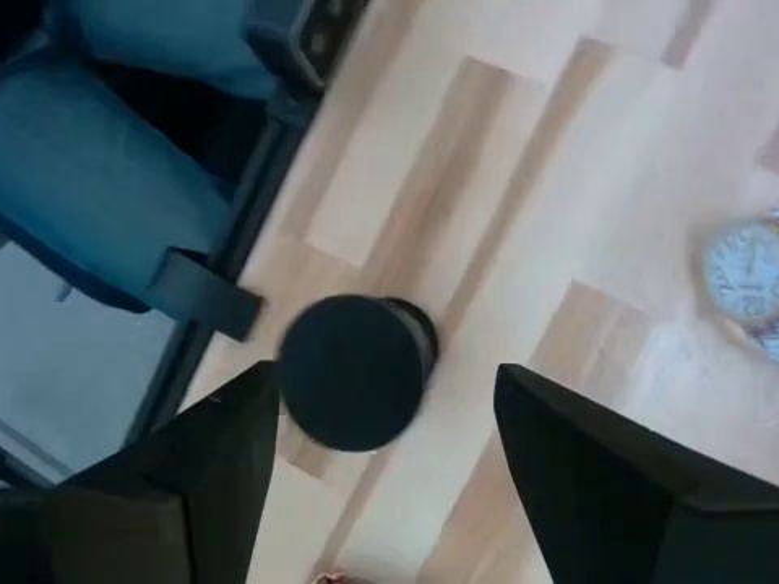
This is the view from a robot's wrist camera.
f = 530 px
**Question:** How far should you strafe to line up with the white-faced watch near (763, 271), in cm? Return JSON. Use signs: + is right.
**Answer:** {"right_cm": 14.3}

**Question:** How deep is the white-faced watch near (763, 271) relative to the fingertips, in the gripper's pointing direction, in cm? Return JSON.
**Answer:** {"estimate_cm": 8.6}

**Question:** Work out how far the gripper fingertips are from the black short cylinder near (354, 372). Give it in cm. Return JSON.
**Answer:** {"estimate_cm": 4.0}

